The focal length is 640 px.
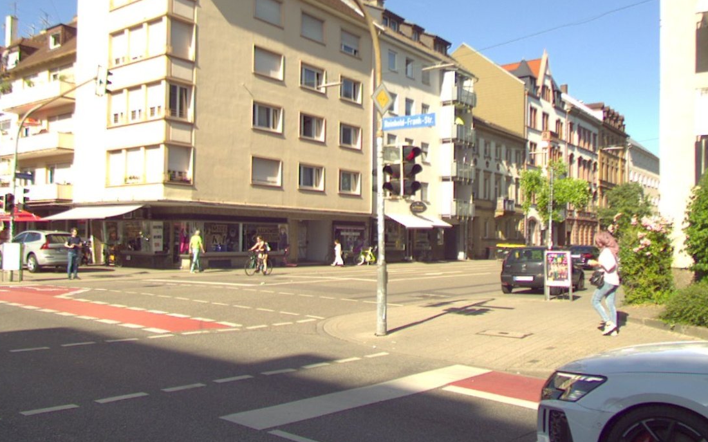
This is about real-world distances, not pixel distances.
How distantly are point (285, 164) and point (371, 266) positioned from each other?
29.8ft

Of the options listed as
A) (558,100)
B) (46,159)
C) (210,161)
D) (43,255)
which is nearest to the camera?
(43,255)

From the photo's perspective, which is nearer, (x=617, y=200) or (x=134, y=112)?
(x=134, y=112)

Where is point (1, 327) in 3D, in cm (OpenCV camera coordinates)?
(-578, 170, 1012)

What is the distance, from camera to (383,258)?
4098 cm

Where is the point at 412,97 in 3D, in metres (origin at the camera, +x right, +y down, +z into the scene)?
(4.01, -8.38, 45.16)

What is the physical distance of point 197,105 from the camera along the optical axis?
28945 mm

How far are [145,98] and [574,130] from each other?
57.6 meters

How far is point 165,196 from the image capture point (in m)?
27.4

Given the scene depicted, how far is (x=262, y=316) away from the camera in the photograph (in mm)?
13386

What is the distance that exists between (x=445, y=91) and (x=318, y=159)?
15983 mm

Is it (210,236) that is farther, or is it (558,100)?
(558,100)

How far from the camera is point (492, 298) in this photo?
19.7m

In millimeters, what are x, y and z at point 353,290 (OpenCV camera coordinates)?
(-41, 2153, 20641)

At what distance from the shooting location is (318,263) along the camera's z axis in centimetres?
3733

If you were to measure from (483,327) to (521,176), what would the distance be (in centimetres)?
4491

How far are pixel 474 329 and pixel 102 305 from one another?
815cm

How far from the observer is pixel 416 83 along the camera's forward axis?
45626mm

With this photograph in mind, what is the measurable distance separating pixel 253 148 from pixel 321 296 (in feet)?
51.0

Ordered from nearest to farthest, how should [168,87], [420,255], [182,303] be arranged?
[182,303] → [168,87] → [420,255]

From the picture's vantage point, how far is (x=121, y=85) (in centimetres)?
2937

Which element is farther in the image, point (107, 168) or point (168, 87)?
point (107, 168)

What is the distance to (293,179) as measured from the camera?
3455cm
